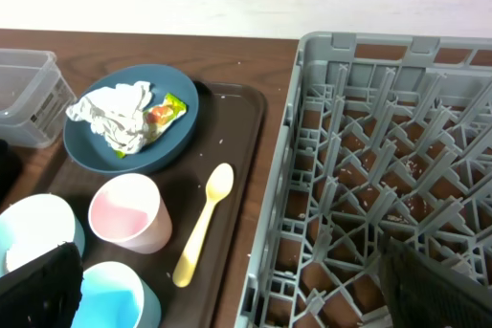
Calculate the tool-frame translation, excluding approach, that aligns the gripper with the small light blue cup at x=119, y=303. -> The gripper should go 11.6 cm to the left and 21.8 cm down.
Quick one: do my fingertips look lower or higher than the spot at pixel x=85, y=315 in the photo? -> In the photo, the fingertips appear higher than the spot at pixel x=85, y=315.
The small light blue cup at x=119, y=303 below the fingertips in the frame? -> Yes.
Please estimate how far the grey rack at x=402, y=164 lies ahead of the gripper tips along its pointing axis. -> Roughly 26.6 cm.
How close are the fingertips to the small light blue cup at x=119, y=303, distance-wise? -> My estimate: 29.8 cm.
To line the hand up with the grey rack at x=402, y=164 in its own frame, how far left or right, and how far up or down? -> To center the grey rack at x=402, y=164 on the tool axis, the gripper moves 21.5 cm to the right and 9.5 cm down.
